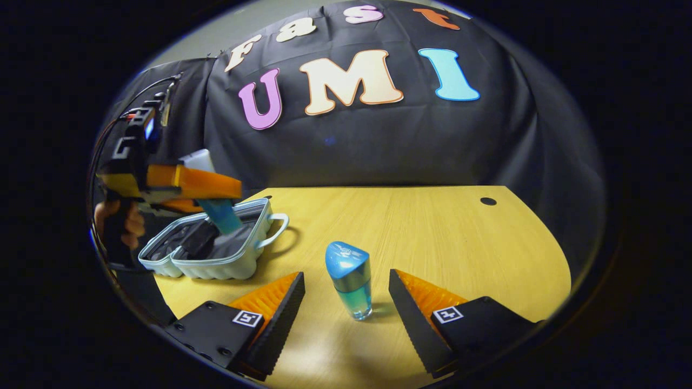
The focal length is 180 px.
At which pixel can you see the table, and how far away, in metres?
[432, 232], 0.371 metres

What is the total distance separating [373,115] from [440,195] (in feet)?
1.30

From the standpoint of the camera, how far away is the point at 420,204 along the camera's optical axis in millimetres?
501

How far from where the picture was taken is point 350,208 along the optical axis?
556mm

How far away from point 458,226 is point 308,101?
72.0cm

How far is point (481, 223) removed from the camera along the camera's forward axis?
347 millimetres

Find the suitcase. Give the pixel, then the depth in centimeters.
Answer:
(211, 246), 38.5 centimeters

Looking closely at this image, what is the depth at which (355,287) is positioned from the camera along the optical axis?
133mm

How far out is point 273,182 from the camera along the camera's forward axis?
0.84 metres

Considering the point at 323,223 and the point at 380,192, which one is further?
the point at 380,192

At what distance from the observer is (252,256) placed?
31.0cm

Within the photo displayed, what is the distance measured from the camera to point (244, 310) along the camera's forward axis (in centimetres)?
7.5

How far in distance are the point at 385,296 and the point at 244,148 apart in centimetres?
97.5

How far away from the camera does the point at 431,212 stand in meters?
0.45

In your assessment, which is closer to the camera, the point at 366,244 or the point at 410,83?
the point at 366,244

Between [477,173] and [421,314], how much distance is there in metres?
0.66

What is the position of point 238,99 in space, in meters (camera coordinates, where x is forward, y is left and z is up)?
(0.662, 0.600, 0.624)

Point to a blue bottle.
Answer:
(350, 281)

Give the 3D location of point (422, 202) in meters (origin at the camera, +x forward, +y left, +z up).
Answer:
(0.509, -0.238, -0.012)

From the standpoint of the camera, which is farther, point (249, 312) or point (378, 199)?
point (378, 199)
